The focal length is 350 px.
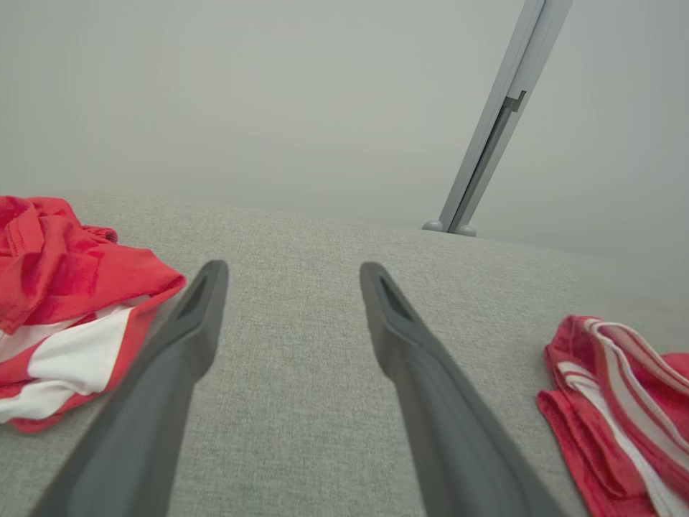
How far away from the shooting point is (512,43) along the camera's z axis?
567 millimetres

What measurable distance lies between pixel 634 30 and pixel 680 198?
354 mm

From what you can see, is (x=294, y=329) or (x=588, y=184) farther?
(x=588, y=184)

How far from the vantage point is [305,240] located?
13.94 inches

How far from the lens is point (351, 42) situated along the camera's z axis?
0.552 m

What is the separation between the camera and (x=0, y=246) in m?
0.194

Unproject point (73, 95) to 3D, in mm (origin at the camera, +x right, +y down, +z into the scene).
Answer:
(-487, -295, 567)

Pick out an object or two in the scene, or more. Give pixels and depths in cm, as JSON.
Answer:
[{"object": "garment", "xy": [600, 402], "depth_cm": 21.7}]

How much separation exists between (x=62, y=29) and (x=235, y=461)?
717 mm

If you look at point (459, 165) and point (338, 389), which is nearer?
point (338, 389)

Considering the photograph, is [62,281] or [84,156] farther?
[84,156]

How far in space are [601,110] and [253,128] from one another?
1.981 feet

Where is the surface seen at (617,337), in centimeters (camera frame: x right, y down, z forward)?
(16.4, 4.7, 22.8)

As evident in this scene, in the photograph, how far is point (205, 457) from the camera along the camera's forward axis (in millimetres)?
168

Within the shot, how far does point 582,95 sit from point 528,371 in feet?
1.886

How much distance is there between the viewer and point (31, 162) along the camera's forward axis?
632 millimetres

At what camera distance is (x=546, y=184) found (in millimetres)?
710

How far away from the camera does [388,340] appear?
0.081 m
